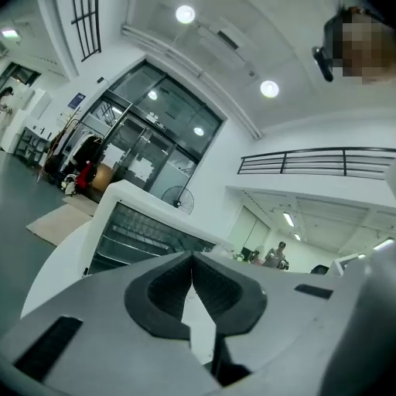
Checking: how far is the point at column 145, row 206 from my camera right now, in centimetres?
21.8 cm.
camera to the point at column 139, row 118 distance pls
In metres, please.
2.476 m.
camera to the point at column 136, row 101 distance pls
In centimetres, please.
231.6 cm.
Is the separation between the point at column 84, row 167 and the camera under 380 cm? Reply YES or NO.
YES.
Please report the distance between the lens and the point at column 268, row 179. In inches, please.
107.9 in.
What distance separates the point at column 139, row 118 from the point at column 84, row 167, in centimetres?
183.6 cm.
